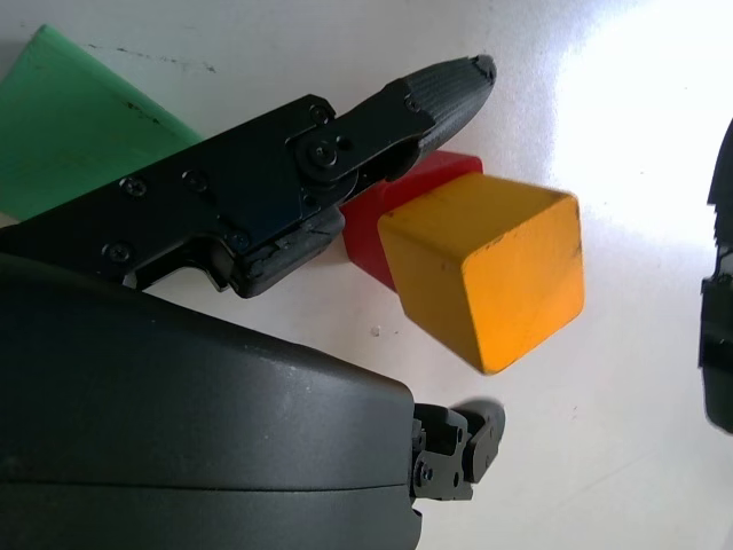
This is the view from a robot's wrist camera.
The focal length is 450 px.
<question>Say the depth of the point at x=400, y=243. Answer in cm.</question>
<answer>15.4cm</answer>
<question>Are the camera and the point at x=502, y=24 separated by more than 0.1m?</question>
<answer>Yes</answer>
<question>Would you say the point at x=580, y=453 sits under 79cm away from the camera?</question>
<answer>Yes</answer>
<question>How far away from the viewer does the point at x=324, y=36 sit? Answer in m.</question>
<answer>0.182m</answer>
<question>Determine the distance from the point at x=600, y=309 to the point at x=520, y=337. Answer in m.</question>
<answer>0.216m</answer>
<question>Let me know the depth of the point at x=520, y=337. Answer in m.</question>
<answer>0.151m</answer>
